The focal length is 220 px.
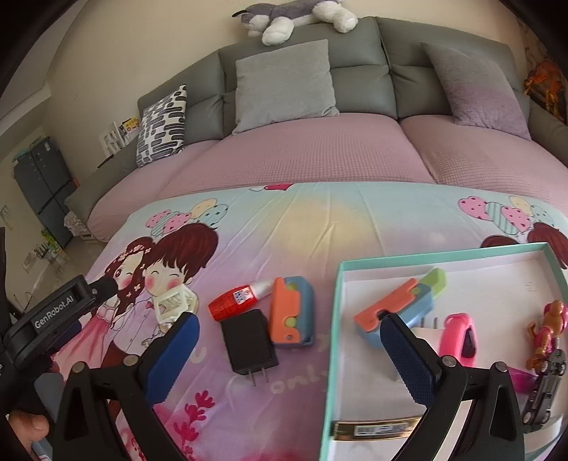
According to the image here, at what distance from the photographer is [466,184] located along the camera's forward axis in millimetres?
306

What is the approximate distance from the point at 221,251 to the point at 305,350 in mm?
175

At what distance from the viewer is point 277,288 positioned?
0.209 metres

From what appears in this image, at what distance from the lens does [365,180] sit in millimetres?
359

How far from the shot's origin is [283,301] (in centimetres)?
19.8

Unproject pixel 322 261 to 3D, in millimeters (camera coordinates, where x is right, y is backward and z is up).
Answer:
(38, -238, -12)

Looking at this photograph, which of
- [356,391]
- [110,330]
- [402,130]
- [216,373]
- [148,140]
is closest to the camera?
[356,391]

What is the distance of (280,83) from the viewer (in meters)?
0.610

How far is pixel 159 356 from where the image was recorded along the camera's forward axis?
2.67 inches

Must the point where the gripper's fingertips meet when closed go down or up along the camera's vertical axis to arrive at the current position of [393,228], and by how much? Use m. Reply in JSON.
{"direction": "up", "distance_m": 0.063}

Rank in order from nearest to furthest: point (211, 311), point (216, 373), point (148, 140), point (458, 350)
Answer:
1. point (458, 350)
2. point (216, 373)
3. point (211, 311)
4. point (148, 140)

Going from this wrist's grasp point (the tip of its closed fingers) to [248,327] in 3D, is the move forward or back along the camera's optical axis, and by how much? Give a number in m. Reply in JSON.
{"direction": "forward", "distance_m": 0.052}

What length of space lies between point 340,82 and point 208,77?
679 millimetres

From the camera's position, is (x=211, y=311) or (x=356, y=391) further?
(x=211, y=311)

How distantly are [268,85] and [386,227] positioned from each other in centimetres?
71.0

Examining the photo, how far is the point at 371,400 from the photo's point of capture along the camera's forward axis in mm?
131

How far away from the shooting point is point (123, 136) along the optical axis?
120.3 cm

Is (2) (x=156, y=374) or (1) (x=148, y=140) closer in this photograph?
(2) (x=156, y=374)

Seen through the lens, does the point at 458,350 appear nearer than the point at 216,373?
Yes

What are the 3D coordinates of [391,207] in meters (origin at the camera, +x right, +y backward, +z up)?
(0.138, -0.266, 0.058)

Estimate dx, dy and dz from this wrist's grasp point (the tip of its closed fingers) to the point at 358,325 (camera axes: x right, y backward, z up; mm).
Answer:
(54, -29, -22)

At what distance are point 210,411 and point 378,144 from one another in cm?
55.8

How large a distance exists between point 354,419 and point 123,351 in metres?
0.283

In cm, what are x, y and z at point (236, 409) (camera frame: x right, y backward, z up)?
(-4.5, -15.0, -13.9)

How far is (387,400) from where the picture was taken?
12.6 centimetres

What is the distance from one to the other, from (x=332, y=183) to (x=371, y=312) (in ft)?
0.804

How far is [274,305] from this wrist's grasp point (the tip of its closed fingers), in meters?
0.072
